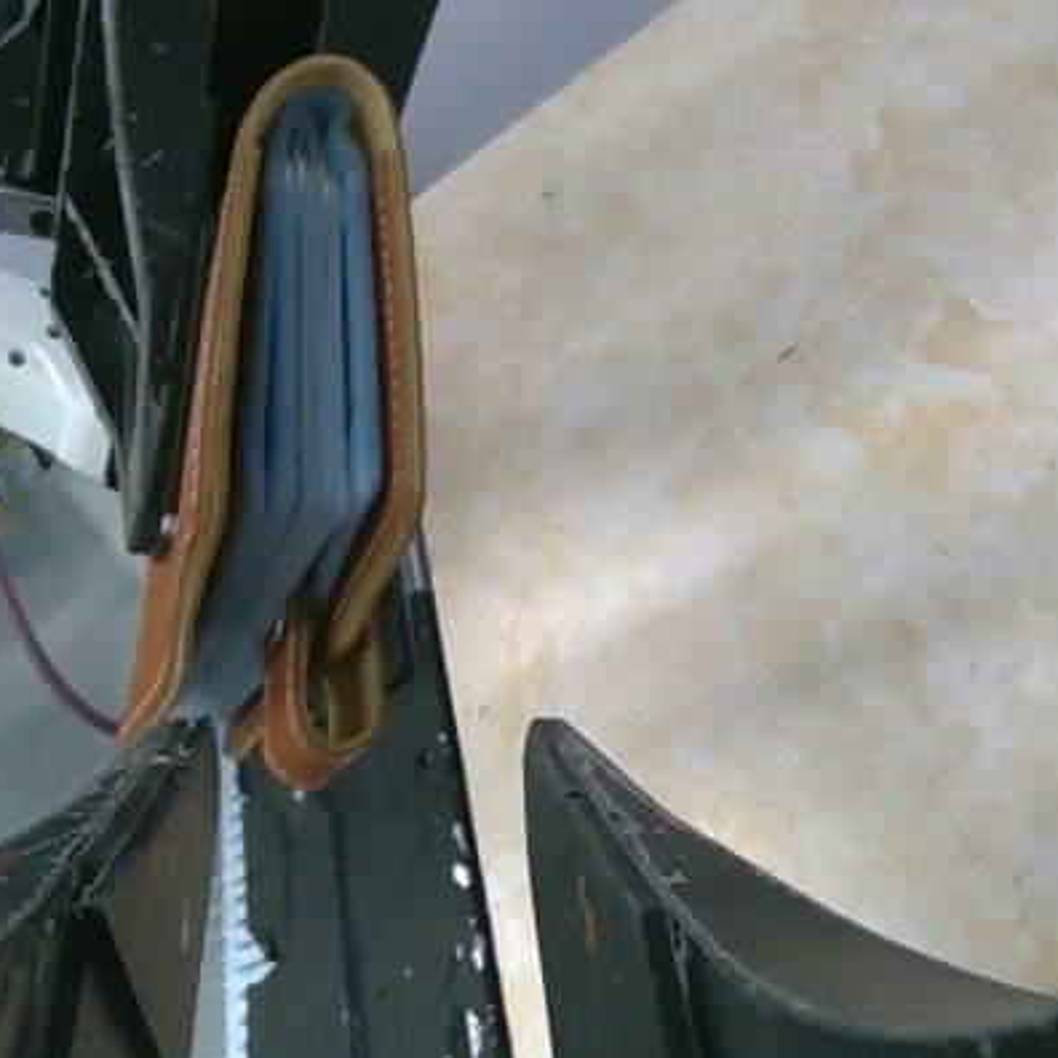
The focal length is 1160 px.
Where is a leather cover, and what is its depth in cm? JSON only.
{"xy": [303, 458], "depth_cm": 14.6}
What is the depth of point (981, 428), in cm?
40.7
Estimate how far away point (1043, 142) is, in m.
0.45
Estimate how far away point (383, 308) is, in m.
0.15
